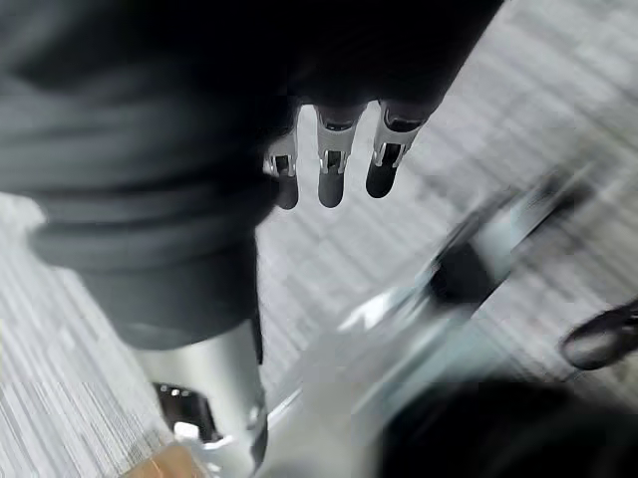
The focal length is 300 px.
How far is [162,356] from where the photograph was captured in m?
0.070

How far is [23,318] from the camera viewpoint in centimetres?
113.4

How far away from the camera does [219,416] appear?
0.267 ft

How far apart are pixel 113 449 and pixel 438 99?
4.159 ft

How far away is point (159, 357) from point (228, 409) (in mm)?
25

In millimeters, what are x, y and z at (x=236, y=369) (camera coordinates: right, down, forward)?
(-18, 31, 76)

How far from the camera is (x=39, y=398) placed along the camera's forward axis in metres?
1.109

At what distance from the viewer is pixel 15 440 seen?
3.980 feet

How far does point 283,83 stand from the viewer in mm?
46

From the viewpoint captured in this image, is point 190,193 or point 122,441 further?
point 122,441

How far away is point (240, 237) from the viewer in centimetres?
6.2

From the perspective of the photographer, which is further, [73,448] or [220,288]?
[73,448]

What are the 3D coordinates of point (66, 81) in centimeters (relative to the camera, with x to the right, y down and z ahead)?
(-3.3, -2.3, 4.1)

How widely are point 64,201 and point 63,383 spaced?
136.0cm

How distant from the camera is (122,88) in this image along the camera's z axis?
0.043 m

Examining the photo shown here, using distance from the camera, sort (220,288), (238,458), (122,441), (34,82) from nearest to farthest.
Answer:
(34,82) → (220,288) → (238,458) → (122,441)

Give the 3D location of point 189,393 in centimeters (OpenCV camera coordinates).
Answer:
(-3.1, 3.7, 7.7)

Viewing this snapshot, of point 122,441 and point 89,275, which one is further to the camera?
point 122,441

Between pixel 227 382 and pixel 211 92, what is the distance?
6.6cm

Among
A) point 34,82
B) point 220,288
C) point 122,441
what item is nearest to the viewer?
point 34,82

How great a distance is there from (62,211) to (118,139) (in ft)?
0.055

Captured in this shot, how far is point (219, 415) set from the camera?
8.1cm

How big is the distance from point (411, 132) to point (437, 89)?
0.058 metres
